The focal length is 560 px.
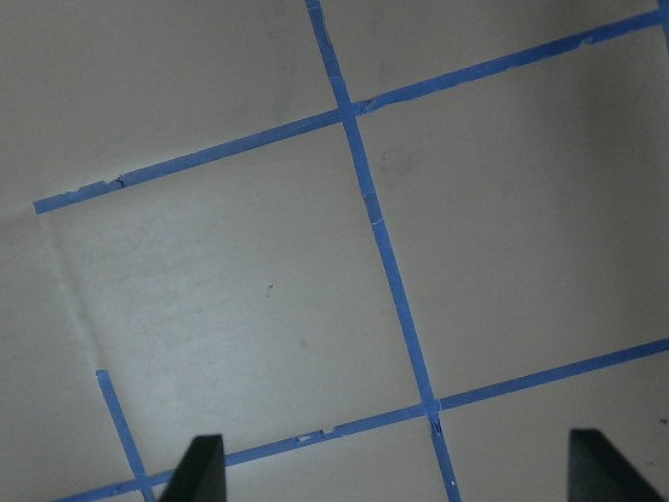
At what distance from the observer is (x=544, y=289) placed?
428 millimetres

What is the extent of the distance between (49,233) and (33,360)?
0.11m

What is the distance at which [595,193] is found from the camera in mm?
412

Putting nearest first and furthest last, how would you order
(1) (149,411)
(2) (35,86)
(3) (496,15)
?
(3) (496,15), (2) (35,86), (1) (149,411)

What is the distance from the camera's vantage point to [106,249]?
442mm

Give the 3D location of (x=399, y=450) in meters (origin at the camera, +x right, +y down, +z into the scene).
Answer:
(0.053, 0.163, 0.460)

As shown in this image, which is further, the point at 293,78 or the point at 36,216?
the point at 36,216

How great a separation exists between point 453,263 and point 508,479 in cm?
18.8

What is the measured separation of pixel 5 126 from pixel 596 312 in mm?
474

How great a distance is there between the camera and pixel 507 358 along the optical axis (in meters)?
0.44

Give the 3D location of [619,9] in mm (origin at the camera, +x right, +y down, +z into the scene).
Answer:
(204, -173, 388)

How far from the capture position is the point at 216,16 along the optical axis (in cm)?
40.5

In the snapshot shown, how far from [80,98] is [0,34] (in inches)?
2.89

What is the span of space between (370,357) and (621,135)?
253 millimetres

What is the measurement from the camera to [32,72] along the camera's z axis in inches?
16.52

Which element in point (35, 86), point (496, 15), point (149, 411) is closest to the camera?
point (496, 15)

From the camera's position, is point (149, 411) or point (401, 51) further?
point (149, 411)

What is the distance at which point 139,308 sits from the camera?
1.474 ft

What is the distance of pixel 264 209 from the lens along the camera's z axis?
1.409ft

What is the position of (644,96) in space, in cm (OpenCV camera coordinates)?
(22.6, -11.3, 39.8)

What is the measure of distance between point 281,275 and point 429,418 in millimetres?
166

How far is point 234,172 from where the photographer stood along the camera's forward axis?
1.396 ft

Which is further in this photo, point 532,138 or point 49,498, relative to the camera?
point 49,498
